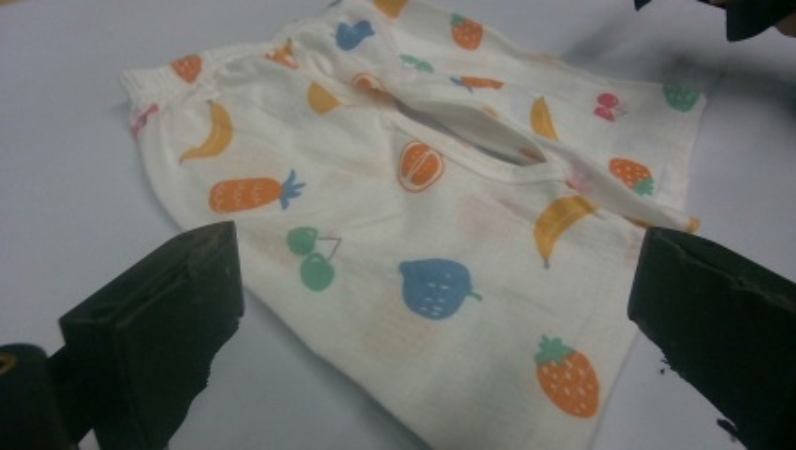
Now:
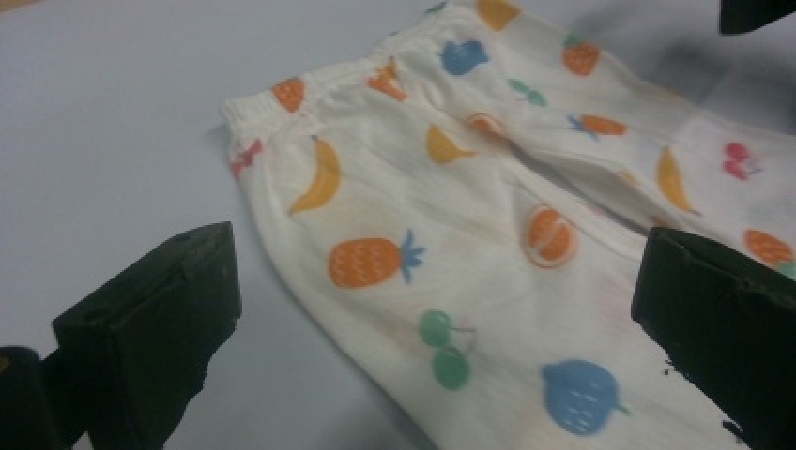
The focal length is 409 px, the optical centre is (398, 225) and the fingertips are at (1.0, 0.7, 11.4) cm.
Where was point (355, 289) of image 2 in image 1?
[231, 213]
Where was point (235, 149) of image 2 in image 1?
[135, 114]
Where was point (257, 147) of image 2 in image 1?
[153, 109]
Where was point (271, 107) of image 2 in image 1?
[170, 79]
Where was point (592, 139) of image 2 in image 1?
[468, 91]
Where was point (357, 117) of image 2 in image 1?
[250, 84]
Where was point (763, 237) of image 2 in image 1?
[626, 163]
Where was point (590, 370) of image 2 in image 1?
[445, 264]
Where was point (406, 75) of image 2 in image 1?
[300, 51]
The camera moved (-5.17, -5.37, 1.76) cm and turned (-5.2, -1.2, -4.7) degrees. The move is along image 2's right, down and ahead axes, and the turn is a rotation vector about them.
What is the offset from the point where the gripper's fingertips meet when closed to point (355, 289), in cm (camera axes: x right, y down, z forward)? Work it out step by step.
Match in image 1: (231, 213)
Lens distortion: small
Corrected for the turn = (231, 213) rotated by (5.2, 1.2, 4.7) degrees = (243, 163)
Parallax in y = 163 - 289 = -126 px
Pixels from centre = 163 - 225 = -62 px
Depth = (focal length * move down - pixels from centre * move ahead) / parallax = (409 * (-5.37) - (-62) * 1.76) / (-126) = (-2196.33 - (-109.12)) / (-126) = -2087.21 / (-126) = 16.6 cm
Right of the camera = (x - centre x) * depth / focal length = (355 - 398) * 16.6 / 409 = -1.7 cm
Down from the camera = (y - centre y) * depth / focal length = (289 - 225) * 16.6 / 409 = 2.6 cm
From the fingertips = (right, down, depth) - fingertips = (-1.7, 2.6, 16.6) - (1.0, 0.7, 11.4) = (-2.7, 1.9, 5.2) cm
Would closing now pinch that exact spot? no
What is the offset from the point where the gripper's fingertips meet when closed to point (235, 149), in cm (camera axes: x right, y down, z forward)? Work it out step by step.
Match in image 1: (135, 114)
Lens distortion: small
Corrected for the turn = (135, 114) rotated by (5.2, 1.2, 4.7) degrees = (151, 53)
Parallax in y = 53 - 149 = -96 px
Pixels from centre = 53 - 225 = -172 px
Depth = (focal length * move down - pixels from centre * move ahead) / parallax = (409 * (-5.37) - (-172) * 1.76) / (-96) = (-2196.33 - (-302.72)) / (-96) = -1893.61 / (-96) = 19.7 cm
Right of the camera = (x - centre x) * depth / focal length = (235 - 398) * 19.7 / 409 = -7.9 cm
Down from the camera = (y - centre y) * depth / focal length = (149 - 225) * 19.7 / 409 = -3.7 cm
From the fingertips = (right, down, depth) - fingertips = (-7.9, -3.7, 19.7) - (1.0, 0.7, 11.4) = (-8.9, -4.4, 8.3) cm
Would closing now pinch that exact spot? no
